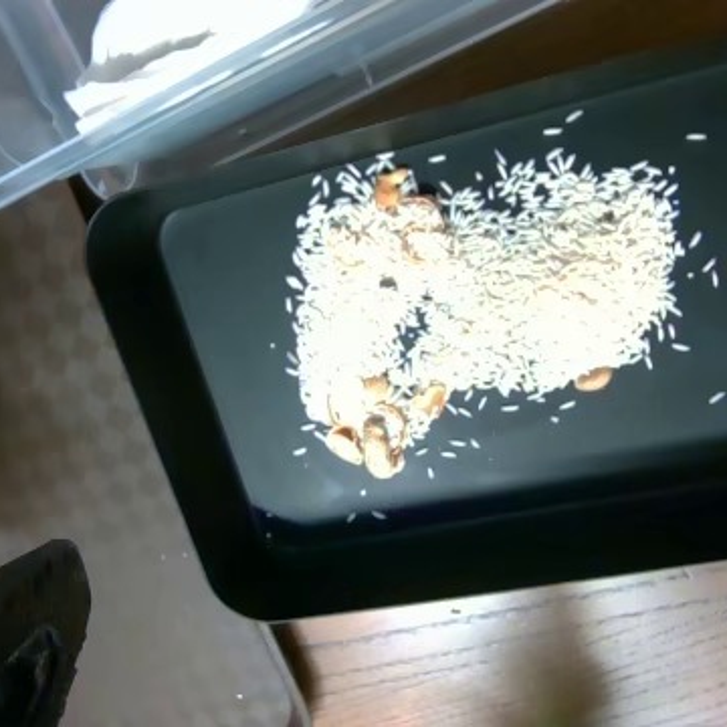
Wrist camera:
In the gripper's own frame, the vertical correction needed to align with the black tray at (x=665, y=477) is 9.4 cm down.
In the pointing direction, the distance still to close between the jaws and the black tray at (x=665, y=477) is 16.8 cm.
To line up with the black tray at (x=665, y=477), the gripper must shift right.
